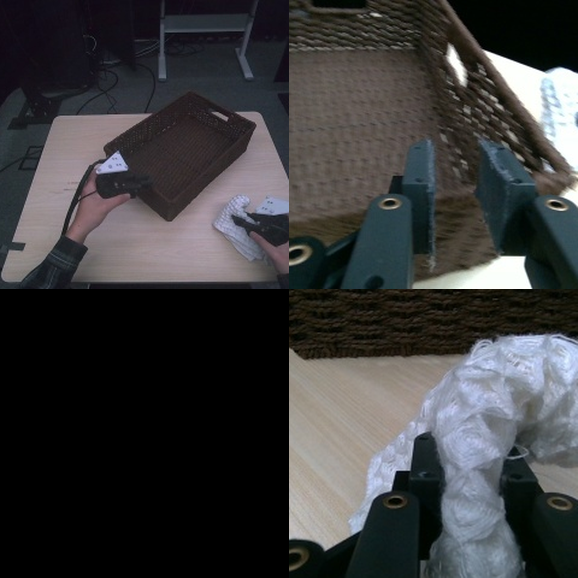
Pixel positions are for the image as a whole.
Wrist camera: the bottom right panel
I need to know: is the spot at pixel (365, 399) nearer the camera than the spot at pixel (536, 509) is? no
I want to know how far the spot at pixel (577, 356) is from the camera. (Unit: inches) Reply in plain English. The depth is 3.3 in.
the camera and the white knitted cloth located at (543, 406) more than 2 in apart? yes
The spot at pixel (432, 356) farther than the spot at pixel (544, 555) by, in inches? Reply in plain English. It's 6.3 in farther away.
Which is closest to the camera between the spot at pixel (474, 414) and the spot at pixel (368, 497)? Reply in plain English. The spot at pixel (474, 414), it seems.
